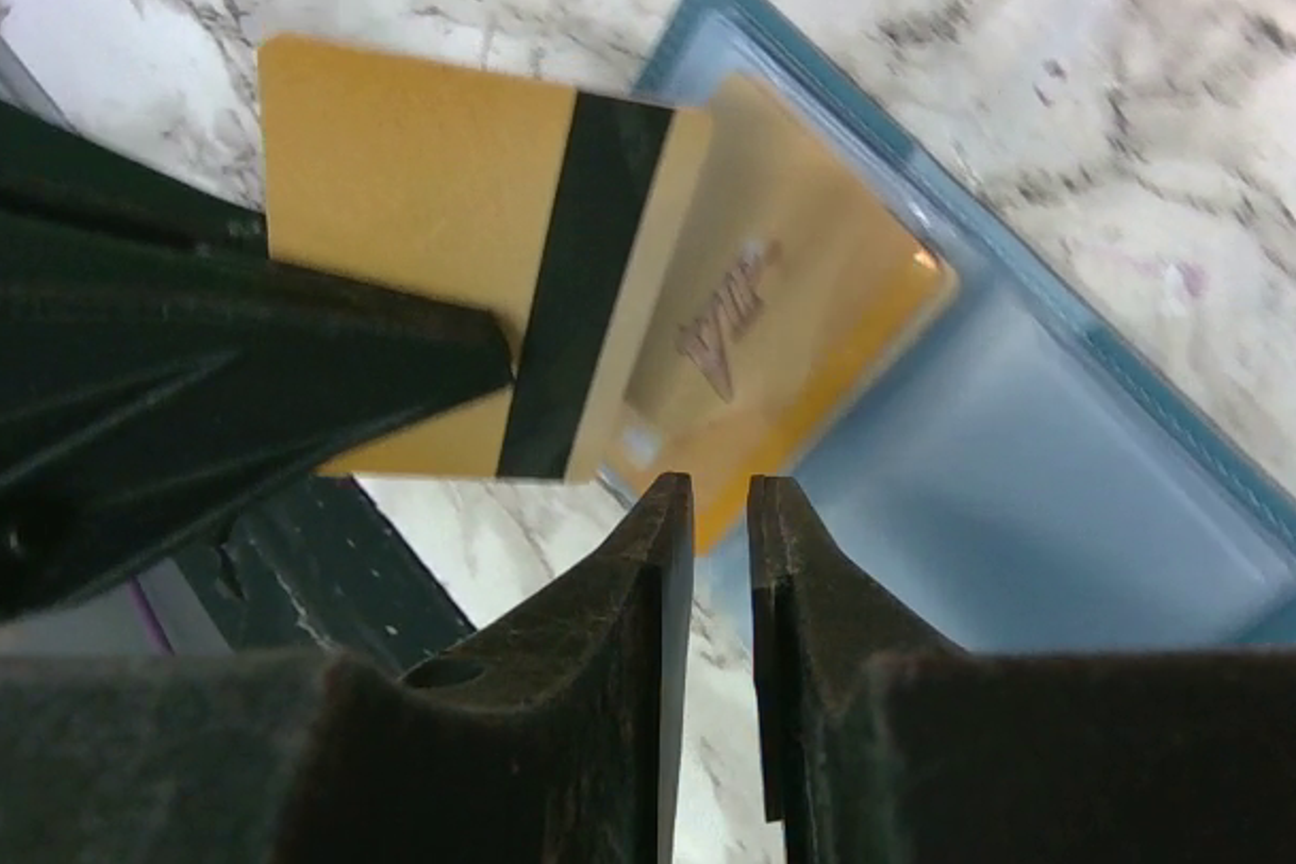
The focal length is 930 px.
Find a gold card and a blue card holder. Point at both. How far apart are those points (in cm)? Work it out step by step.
Gold card: at (475, 188), depth ≈ 12.1 cm
Blue card holder: at (1026, 482), depth ≈ 16.0 cm
Offset in the image plane ≈ 9.4 cm
Depth offset = 16.0 − 12.1 = 3.9 cm
Straight-line distance = √(offset in the image plane² + depth offset²) = √(9.4² + 3.9²) = 10.2 cm
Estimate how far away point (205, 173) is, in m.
0.31
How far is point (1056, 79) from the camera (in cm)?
14.5
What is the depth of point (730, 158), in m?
0.17
